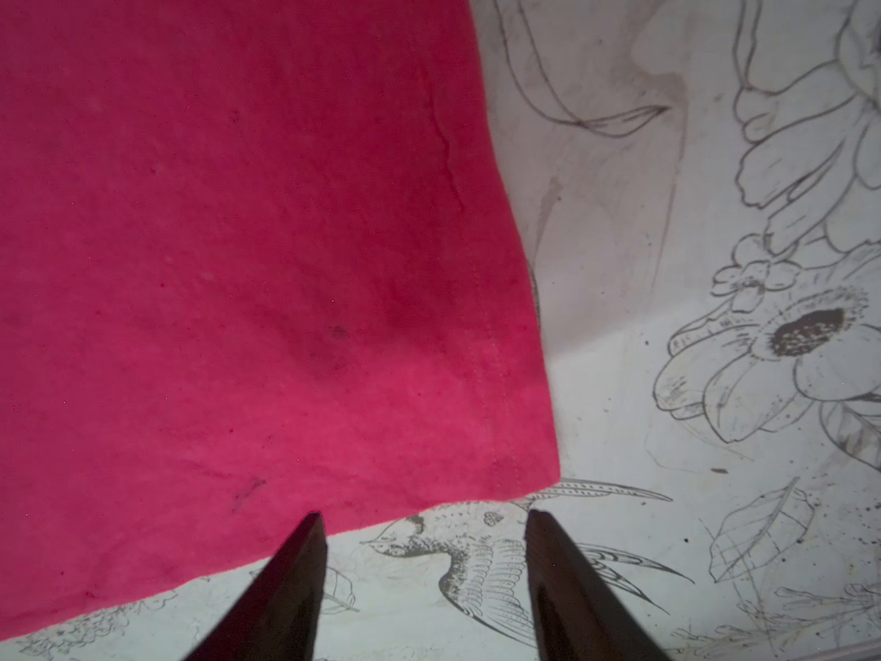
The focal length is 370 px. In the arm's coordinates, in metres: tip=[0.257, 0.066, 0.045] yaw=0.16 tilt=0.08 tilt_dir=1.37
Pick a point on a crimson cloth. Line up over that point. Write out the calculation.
Crimson cloth: pixel (223, 324)
Spot straight below the gripper: (429, 435)
Offset right in the image ≈ -0.062 m
Offset up in the image ≈ 0.041 m
Image right, in the arm's axes = (cos(yaw), sin(yaw)) = (cos(0.16), sin(0.16)) = (0.987, 0.159)
Image up, in the arm's axes = (-sin(yaw), cos(yaw)) = (-0.159, 0.987)
Move = offset right × image right + offset up × image up = -0.062 × (0.987, 0.159) + 0.041 × (-0.159, 0.987) = (-0.068, 0.031) m
Goal = tip + move = (0.257, 0.066) + (-0.068, 0.031) = (0.189, 0.097) m
Distance to move = √((-0.068)² + 0.031²) = 0.075 m
Lined up already (within 0.02 m)? 0.075 ≥ 0.02, so no
